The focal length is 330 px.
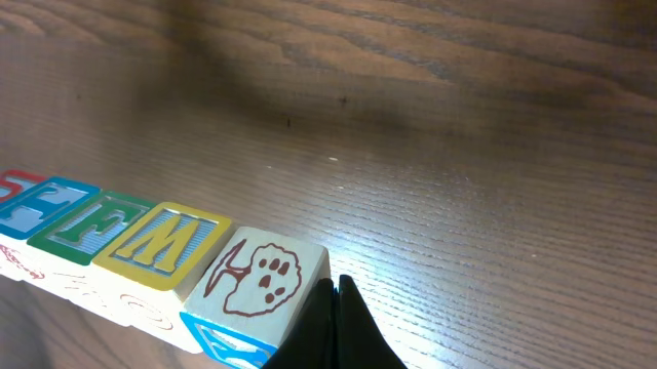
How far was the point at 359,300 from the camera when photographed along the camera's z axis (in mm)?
77

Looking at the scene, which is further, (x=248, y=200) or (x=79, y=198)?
(x=248, y=200)

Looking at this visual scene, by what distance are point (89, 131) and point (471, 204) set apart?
0.966 feet

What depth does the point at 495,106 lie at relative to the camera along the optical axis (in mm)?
168

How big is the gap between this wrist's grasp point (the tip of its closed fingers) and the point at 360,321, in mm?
29

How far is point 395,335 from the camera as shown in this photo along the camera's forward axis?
19.0 centimetres

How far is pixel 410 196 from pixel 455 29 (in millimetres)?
91

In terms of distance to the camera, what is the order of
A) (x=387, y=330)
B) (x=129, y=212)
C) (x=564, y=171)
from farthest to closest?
(x=387, y=330) > (x=564, y=171) > (x=129, y=212)

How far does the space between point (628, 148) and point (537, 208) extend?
46 millimetres

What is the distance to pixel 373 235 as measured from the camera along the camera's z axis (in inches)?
7.59

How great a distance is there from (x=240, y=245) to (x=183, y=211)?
28 millimetres

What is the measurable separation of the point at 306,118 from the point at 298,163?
0.092ft

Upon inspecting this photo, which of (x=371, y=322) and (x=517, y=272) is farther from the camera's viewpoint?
(x=517, y=272)

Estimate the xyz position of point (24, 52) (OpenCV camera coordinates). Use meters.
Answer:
(-0.275, -0.119, 0.302)

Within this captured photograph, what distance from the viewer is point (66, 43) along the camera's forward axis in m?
0.281

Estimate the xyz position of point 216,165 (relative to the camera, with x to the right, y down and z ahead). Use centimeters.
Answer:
(-7.5, -1.2, 23.0)

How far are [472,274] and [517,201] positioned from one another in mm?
44

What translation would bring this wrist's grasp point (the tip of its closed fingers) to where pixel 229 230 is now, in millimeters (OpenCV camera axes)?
(-31, -20, 13)

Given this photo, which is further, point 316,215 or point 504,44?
point 316,215

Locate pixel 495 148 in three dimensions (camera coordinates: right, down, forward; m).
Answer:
(0.086, -0.018, 0.168)

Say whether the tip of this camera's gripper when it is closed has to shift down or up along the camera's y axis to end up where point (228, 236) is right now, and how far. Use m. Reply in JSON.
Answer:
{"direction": "up", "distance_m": 0.018}

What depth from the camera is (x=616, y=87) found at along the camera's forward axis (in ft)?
0.492

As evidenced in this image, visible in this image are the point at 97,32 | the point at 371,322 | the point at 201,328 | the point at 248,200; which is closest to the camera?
the point at 371,322

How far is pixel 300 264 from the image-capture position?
0.094 meters

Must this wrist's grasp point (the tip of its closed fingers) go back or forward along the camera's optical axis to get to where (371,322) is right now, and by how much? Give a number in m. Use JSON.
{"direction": "back", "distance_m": 0.027}

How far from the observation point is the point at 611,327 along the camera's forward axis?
0.506 feet

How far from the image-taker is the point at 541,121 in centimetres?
16.1
